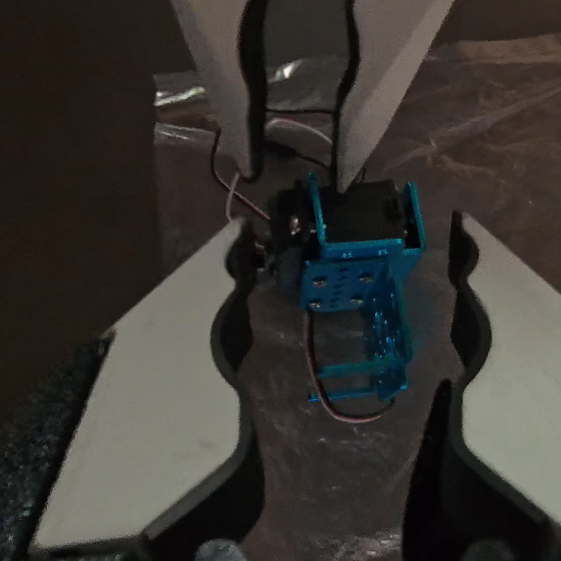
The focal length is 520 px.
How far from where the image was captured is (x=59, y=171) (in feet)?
0.734

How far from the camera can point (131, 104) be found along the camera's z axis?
217 millimetres

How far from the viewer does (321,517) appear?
199mm

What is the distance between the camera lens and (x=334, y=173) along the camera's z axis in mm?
145

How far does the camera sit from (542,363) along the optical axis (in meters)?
0.080

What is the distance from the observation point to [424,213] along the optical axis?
0.189 metres

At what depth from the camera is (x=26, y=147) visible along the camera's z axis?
22.7 cm
